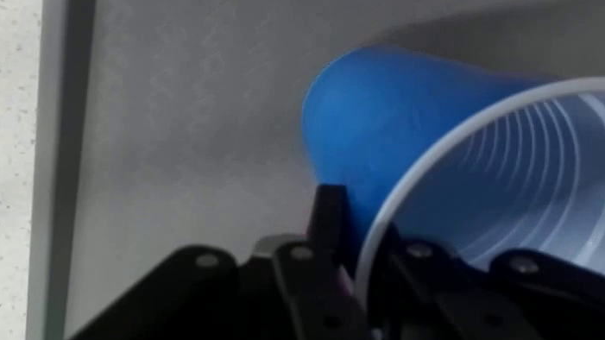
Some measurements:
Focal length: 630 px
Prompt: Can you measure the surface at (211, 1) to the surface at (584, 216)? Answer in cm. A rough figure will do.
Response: approx. 17 centimeters

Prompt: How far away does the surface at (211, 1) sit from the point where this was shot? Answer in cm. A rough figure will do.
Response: approx. 28 centimeters

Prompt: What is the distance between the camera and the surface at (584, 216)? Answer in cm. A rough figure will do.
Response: approx. 20 centimeters

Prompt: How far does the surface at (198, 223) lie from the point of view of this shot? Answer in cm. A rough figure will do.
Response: approx. 35 centimeters

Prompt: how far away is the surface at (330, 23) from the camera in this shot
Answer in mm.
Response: approx. 293 millimeters

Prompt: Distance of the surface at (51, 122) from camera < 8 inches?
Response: nope

